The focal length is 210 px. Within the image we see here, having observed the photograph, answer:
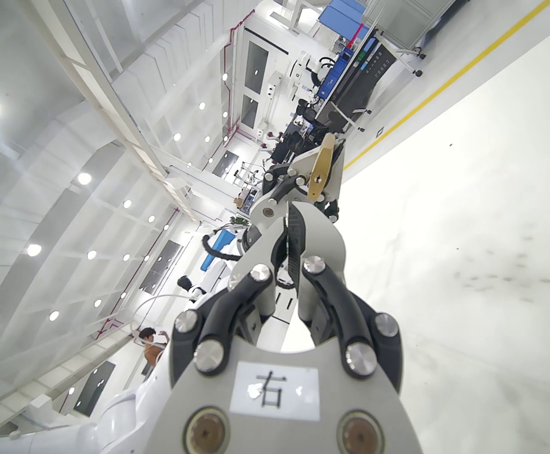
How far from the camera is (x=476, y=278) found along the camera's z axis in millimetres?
191

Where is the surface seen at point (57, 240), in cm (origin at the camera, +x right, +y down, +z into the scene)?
(-349.7, 36.5, 301.0)

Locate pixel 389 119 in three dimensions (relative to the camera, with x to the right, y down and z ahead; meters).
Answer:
(1.220, -1.065, 2.207)

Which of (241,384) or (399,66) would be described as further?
(399,66)

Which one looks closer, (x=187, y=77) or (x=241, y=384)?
(x=241, y=384)

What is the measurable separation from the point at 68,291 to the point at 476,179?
5508mm

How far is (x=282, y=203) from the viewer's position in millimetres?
197

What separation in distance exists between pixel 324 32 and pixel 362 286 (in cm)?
609.8

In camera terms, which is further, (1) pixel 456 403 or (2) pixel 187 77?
(2) pixel 187 77

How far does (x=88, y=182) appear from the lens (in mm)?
3196

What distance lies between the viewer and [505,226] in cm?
18.4

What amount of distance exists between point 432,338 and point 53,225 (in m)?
4.457

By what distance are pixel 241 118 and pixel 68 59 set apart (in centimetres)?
439.6

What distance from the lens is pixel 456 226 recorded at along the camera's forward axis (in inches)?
9.24

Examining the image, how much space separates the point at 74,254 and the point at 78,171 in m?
1.573

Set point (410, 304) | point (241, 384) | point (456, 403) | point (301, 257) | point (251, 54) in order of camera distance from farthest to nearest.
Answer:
point (251, 54), point (410, 304), point (456, 403), point (301, 257), point (241, 384)

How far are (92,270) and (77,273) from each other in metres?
0.392

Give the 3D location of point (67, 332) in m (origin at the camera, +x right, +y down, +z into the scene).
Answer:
(-4.320, 2.361, 3.813)

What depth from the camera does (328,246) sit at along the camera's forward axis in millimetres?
100

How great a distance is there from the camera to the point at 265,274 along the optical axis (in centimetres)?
8.6

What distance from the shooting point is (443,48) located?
5.748 feet

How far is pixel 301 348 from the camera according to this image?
44.4cm

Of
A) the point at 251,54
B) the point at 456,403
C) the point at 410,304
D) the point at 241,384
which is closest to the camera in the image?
the point at 241,384
